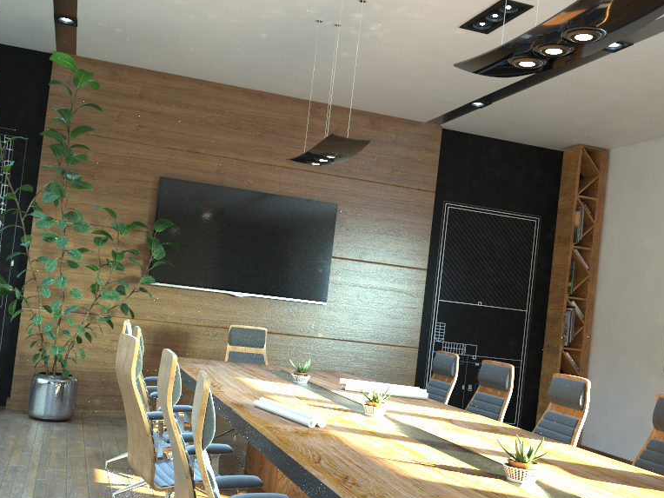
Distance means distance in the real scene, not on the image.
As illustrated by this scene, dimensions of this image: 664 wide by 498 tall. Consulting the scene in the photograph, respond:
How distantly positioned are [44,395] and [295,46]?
403cm

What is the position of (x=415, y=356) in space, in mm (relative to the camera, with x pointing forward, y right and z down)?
(9139, 991, 1278)

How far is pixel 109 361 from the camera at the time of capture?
7.99m

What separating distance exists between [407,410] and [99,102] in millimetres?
5045

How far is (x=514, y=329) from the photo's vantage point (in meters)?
9.70

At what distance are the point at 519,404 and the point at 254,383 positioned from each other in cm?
529

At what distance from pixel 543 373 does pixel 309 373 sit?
13.0 ft

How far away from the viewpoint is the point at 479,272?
9569mm

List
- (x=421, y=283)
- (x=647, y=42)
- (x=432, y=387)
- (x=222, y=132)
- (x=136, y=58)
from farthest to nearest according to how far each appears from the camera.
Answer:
(x=421, y=283) → (x=222, y=132) → (x=136, y=58) → (x=432, y=387) → (x=647, y=42)

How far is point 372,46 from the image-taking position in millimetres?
6867

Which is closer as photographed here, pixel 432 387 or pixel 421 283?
pixel 432 387

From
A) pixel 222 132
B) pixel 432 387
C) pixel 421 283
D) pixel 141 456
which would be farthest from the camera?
pixel 421 283

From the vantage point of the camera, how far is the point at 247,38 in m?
6.98

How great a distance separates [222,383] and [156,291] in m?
3.30

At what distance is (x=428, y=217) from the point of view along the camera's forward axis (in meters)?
9.26

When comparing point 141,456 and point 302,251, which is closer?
point 141,456

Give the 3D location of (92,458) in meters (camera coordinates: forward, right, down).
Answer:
(5.91, -1.88, 1.65)

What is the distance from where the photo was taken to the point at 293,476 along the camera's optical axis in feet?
9.36

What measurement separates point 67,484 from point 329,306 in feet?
13.9

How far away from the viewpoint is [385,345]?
29.6 ft

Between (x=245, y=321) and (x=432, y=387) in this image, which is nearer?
(x=432, y=387)

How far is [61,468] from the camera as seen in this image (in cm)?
549

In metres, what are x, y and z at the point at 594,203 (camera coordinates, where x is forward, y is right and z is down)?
(9.62, 3.20, -0.55)
